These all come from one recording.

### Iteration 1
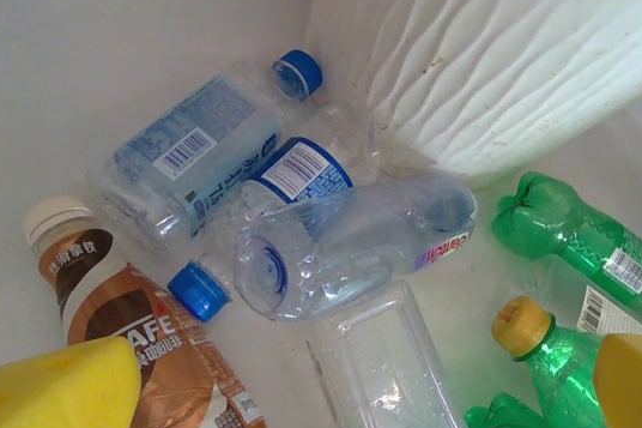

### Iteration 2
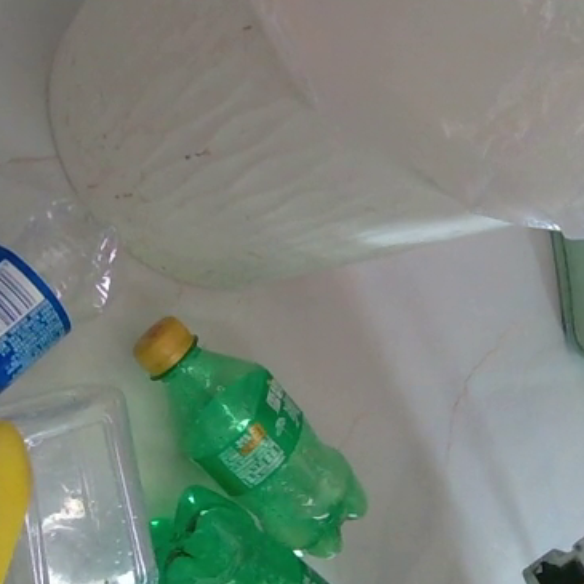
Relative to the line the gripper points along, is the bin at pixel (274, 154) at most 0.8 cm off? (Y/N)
N
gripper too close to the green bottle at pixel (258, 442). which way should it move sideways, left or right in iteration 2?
Right
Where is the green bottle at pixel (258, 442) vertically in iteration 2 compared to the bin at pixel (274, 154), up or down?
Down
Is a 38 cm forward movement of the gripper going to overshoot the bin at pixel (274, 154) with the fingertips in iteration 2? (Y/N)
Y
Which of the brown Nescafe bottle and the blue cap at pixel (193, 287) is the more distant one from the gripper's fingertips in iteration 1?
The blue cap
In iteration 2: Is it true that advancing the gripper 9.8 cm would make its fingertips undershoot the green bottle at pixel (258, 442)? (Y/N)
Y
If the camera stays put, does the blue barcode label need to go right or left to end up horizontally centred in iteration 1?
Right
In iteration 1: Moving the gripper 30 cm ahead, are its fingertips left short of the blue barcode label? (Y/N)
N
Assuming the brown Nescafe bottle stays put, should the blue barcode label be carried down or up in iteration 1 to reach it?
Down
